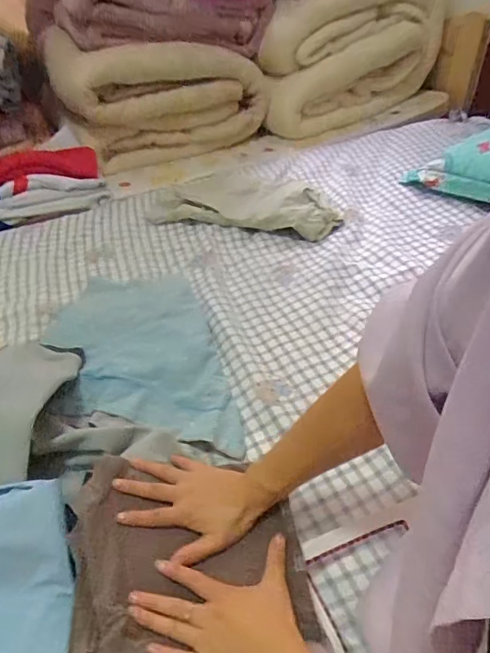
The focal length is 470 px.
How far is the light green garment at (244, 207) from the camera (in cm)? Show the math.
Opposite edges: (154, 194), (342, 216)
True size ~ 40.2 cm
Apparent size = sqrt((342 - 154)**2 + (216 - 194)**2) = 189 px
Depth = focal length * true size / apparent size = 470 * 40.2 / 189 = 100.0 cm
